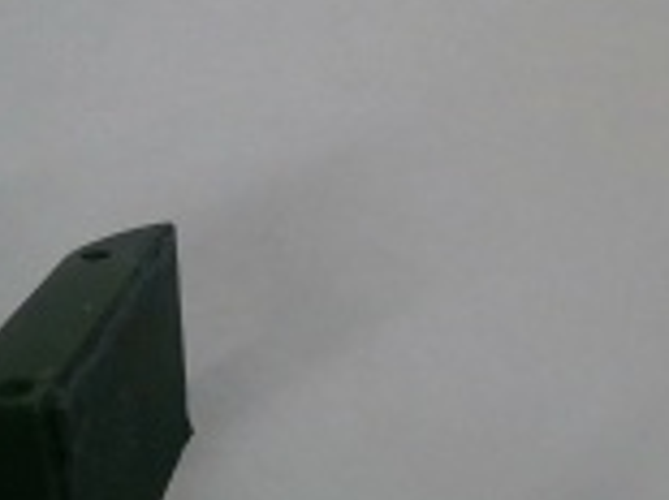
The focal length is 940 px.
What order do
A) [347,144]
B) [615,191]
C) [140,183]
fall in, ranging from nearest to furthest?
[140,183] → [347,144] → [615,191]

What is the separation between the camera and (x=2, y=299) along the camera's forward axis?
0.135m

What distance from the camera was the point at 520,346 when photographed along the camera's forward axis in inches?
6.73

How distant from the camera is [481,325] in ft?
0.555

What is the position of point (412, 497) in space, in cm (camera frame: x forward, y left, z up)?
(15.0, -1.3, -4.0)

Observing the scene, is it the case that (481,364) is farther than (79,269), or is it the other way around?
(481,364)

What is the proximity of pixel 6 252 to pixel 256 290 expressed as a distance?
0.039m

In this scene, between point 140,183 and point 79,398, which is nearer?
point 79,398

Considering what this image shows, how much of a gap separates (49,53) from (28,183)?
0.024 m

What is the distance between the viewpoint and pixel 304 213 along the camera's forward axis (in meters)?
0.163

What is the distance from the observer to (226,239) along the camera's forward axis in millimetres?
154

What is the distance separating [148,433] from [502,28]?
0.141m

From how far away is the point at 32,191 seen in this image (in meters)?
0.144

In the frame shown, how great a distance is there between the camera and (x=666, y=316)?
0.190m

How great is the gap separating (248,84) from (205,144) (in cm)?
1.6

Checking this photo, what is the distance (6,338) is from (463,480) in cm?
9.6

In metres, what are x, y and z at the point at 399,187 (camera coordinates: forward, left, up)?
(0.174, -0.012, 0.011)

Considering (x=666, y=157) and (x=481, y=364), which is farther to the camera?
(x=666, y=157)

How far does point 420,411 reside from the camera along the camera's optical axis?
6.19 inches

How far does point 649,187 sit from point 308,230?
3.34 inches

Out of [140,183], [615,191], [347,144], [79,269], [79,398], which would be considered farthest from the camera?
[615,191]

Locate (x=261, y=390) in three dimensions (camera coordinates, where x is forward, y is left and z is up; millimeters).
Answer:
(147, 11, -22)

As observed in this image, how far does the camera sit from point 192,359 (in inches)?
5.67
